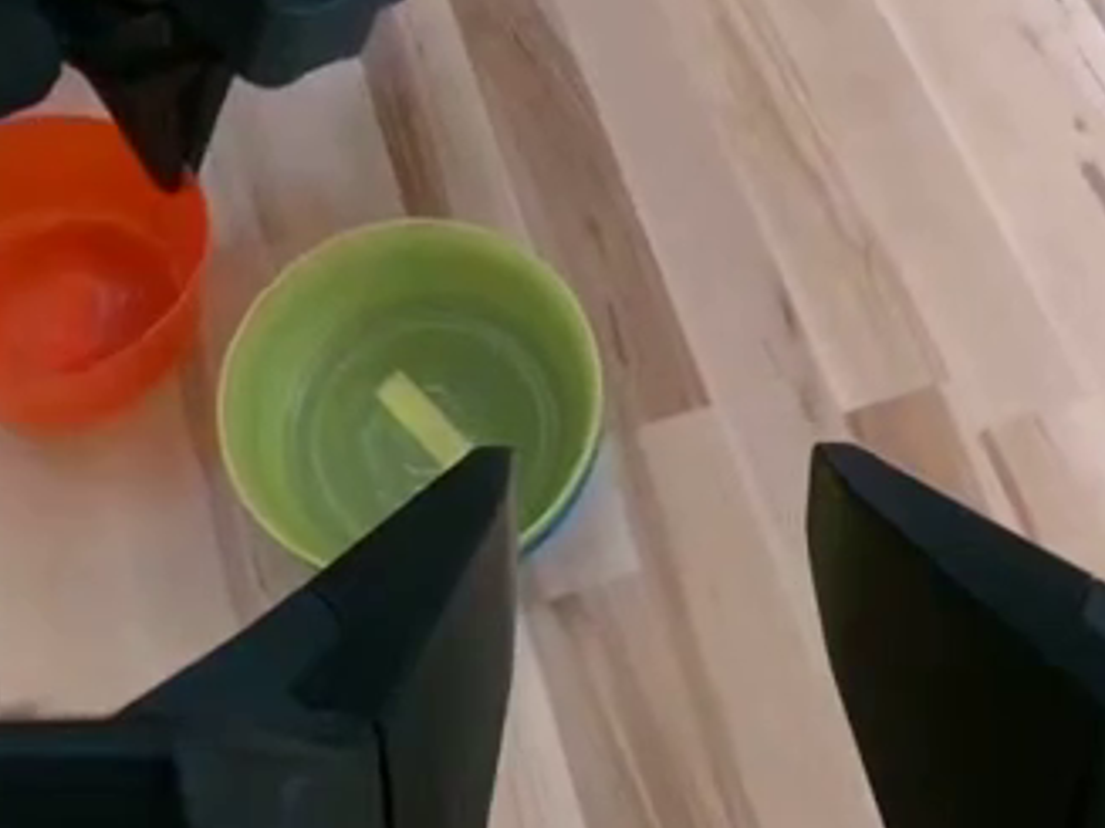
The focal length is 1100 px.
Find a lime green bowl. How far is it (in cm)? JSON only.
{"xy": [410, 353], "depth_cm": 39.4}
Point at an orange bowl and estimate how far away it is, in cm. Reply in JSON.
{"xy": [21, 248], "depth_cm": 43.5}
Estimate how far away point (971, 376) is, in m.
0.41
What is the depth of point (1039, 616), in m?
0.07
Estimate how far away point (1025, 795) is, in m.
0.07
